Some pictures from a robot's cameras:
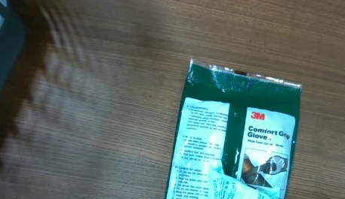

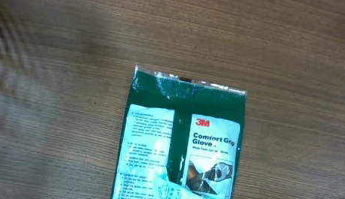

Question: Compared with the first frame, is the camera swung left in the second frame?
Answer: No.

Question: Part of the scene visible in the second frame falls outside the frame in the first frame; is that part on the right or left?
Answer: Right.

